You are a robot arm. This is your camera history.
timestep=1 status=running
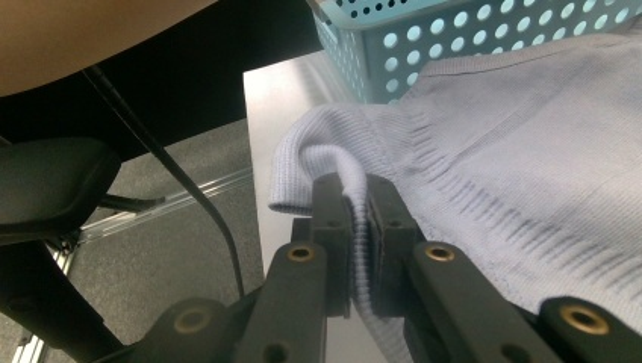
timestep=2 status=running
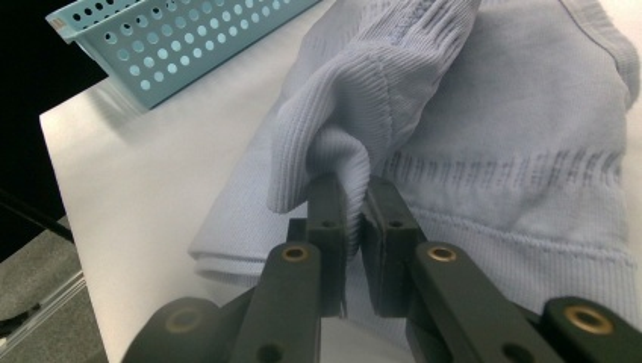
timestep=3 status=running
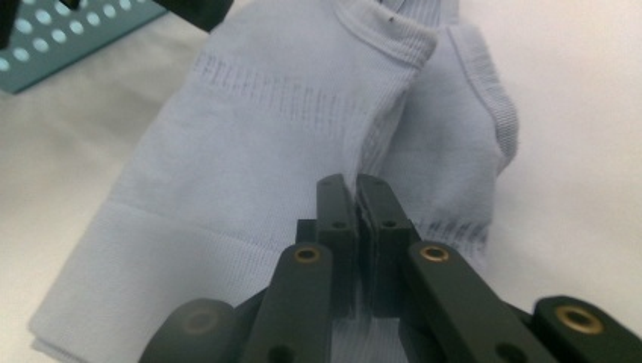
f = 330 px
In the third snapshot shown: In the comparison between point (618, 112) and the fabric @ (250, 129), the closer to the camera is the fabric @ (250, 129).
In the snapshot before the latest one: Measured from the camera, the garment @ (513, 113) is fourteen centimetres away.
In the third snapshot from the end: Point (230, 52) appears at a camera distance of one hundred twenty-three centimetres.
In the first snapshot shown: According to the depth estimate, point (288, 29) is one hundred twenty-four centimetres from the camera.
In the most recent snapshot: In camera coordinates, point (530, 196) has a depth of sixteen centimetres.
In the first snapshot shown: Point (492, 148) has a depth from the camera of fifteen centimetres.
